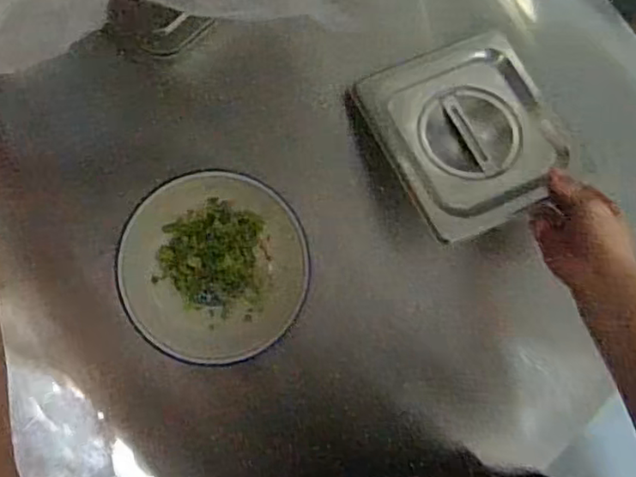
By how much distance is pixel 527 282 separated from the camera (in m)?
0.618

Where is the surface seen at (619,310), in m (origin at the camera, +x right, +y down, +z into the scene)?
(0.235, 0.056, 0.504)

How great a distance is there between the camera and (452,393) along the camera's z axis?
2.122ft

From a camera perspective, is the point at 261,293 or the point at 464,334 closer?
the point at 261,293

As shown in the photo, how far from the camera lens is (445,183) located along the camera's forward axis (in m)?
0.569

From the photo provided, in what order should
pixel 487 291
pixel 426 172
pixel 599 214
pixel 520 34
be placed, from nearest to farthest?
pixel 599 214 < pixel 426 172 < pixel 487 291 < pixel 520 34

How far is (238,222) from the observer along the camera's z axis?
54.9 centimetres

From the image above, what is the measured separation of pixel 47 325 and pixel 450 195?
0.370 metres

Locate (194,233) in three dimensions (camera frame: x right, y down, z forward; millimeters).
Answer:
(-107, -4, 549)

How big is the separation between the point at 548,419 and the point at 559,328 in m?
0.086

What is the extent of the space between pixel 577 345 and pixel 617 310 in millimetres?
98

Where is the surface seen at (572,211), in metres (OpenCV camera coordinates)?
(0.209, -0.022, 0.531)

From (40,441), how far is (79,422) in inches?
1.34

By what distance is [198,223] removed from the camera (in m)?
0.549

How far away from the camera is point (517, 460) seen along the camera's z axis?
61.2 cm

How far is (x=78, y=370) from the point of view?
1.849ft

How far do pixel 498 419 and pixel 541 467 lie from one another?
0.055 metres

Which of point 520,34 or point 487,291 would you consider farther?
point 520,34

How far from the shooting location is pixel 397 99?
0.585 meters

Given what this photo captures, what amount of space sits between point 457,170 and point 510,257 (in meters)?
0.112

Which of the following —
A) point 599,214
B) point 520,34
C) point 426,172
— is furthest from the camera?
point 520,34

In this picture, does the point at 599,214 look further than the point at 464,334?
No

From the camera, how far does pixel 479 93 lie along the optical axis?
22.91 inches
